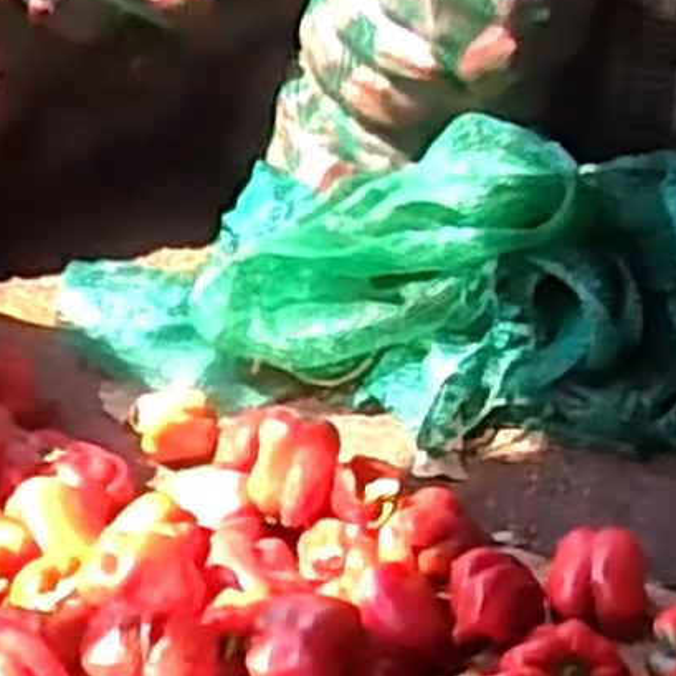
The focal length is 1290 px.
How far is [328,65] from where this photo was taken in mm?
1724

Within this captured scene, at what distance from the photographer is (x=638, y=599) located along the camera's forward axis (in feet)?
3.706

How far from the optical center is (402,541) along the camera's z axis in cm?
121.2

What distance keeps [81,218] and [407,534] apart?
3.066ft

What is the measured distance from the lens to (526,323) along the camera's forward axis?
1456 millimetres

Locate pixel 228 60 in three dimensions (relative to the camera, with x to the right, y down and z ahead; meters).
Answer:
(-0.144, -0.375, 1.851)

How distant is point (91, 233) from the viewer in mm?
1970

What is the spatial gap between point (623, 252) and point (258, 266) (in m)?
0.431

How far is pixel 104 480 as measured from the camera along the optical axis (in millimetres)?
1333

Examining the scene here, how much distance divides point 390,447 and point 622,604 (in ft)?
1.303

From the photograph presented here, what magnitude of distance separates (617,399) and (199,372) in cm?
46.7

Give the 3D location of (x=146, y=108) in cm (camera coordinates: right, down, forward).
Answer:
(-26.3, -31.6, 189.7)

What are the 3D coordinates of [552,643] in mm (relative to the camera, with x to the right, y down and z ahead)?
(182, 260, 1070)

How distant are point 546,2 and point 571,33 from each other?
10.3 cm

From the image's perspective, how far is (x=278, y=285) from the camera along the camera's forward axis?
5.005ft

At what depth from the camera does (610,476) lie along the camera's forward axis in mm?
1378

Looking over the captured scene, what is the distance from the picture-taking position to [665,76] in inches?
67.81

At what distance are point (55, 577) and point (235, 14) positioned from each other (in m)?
0.930
